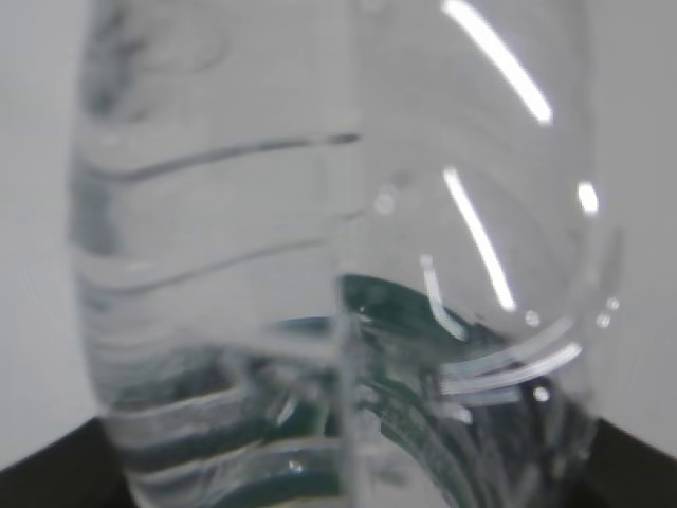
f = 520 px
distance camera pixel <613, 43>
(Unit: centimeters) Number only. 33.2
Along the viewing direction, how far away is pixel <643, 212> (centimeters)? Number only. 31.2
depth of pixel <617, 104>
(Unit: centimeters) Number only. 32.9
